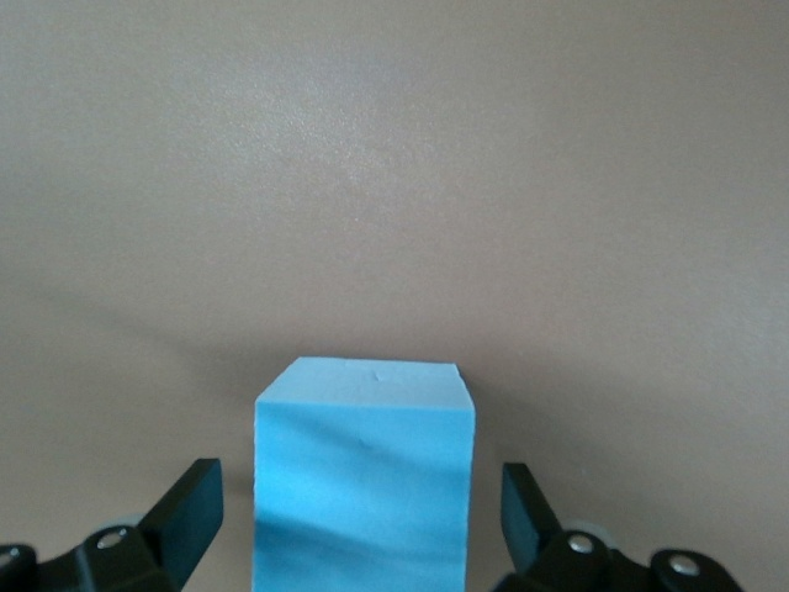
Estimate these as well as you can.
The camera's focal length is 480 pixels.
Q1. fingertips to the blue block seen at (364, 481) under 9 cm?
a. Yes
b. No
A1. a.

